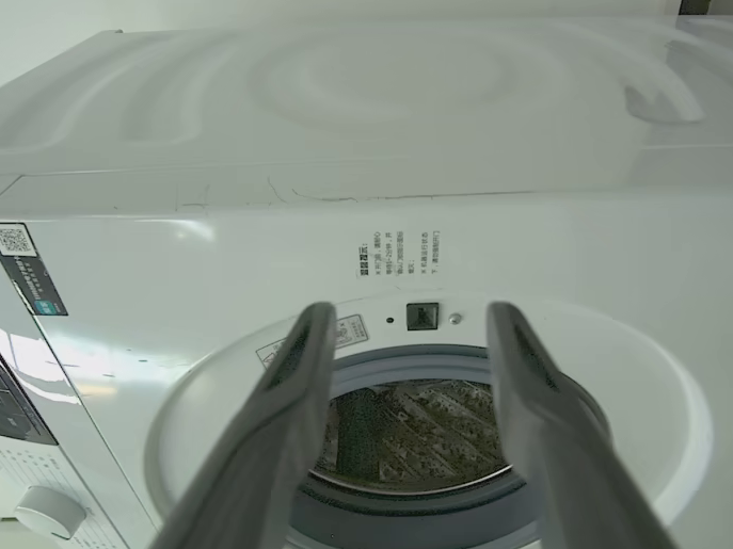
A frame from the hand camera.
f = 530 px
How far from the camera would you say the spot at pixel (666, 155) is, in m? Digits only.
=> 0.313
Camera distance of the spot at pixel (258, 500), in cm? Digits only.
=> 7.6
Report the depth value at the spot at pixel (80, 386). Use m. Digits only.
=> 0.373
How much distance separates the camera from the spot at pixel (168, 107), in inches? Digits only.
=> 17.0
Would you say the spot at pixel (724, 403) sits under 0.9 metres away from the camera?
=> yes
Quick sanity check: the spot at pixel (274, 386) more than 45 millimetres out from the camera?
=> yes
